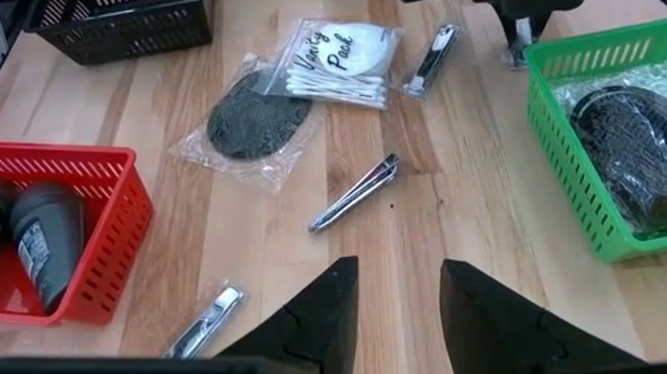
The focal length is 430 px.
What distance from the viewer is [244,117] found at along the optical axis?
348 millimetres

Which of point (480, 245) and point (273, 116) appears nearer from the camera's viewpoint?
point (480, 245)

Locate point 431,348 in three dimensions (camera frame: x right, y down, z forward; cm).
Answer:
(5.7, 9.4, 24.2)

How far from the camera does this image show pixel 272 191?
0.32 metres

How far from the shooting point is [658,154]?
0.24 m

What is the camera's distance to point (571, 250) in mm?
260

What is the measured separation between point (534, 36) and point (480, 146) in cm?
11.7

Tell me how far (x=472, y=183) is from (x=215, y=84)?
0.780 ft

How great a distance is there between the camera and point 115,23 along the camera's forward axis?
37.7 cm

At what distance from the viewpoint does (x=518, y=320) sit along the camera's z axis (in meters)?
0.07

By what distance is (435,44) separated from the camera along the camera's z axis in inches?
14.30

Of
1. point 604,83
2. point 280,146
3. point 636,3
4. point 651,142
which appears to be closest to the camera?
point 651,142

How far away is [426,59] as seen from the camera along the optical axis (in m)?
0.36

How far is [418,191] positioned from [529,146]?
89mm

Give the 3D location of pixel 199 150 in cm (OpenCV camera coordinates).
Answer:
(-10.5, -2.8, 34.5)

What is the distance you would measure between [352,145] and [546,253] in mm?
156

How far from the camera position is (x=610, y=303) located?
9.43 inches

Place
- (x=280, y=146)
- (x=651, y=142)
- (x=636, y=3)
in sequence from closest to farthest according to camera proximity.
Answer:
(x=651, y=142), (x=280, y=146), (x=636, y=3)

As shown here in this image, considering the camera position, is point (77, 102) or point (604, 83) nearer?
point (604, 83)

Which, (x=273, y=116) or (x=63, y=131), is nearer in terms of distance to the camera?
(x=273, y=116)

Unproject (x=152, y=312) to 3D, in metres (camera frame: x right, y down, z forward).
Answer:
(-0.117, 0.081, 0.280)

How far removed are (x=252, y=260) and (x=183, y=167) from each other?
10.3cm

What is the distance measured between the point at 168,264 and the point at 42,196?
8.9 centimetres
